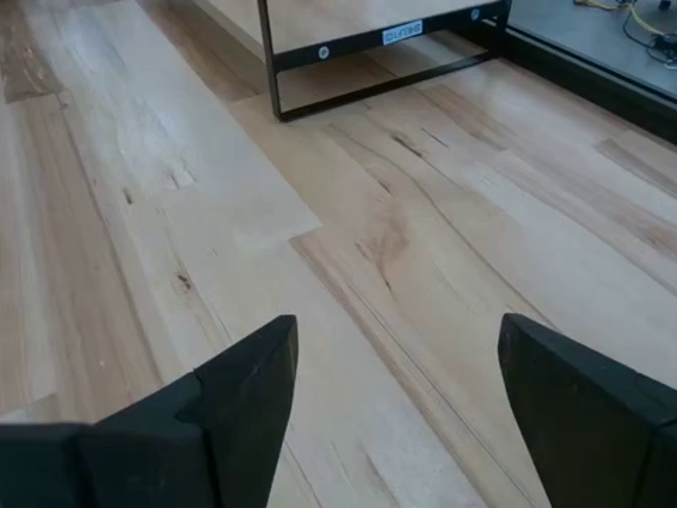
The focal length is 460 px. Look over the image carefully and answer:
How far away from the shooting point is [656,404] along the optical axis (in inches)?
2.42

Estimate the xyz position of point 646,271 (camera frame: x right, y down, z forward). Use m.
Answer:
(0.146, 0.008, 0.210)

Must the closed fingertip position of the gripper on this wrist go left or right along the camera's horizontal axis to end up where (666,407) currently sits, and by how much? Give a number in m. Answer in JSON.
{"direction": "right", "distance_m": 0.031}

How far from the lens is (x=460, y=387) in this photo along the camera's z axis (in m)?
0.173

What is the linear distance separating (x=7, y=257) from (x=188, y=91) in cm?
17.8

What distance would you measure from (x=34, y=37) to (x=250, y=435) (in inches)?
19.52

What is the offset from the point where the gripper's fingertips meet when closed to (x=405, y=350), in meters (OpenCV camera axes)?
(0.013, 0.020, 0.077)

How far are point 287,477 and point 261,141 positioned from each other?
0.680ft

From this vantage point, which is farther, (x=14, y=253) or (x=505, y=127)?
(x=505, y=127)

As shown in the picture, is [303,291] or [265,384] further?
[303,291]

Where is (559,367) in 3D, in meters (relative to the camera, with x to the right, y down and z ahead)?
(0.038, 0.020, 0.077)

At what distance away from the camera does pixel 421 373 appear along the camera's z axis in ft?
0.583

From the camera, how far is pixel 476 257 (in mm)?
220

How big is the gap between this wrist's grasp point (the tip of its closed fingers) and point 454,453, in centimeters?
7.3

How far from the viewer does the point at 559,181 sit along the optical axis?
0.260 metres

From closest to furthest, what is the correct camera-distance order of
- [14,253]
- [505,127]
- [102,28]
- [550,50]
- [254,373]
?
[254,373] → [14,253] → [505,127] → [550,50] → [102,28]

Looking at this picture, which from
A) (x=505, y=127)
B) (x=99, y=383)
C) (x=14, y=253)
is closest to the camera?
(x=99, y=383)

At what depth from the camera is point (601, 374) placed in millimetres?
71

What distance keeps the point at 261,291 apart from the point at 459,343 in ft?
0.294

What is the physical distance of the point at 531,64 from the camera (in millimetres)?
355

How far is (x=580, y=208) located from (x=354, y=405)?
0.547 feet

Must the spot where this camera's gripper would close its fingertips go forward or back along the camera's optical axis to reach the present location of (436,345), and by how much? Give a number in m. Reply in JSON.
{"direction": "forward", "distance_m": 0.078}

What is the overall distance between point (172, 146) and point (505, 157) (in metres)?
0.209

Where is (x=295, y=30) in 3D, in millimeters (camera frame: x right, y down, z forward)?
(-28, -148, 303)

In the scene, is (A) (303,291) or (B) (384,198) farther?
(B) (384,198)

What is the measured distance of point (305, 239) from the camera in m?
0.232

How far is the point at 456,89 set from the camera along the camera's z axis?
33.8 centimetres
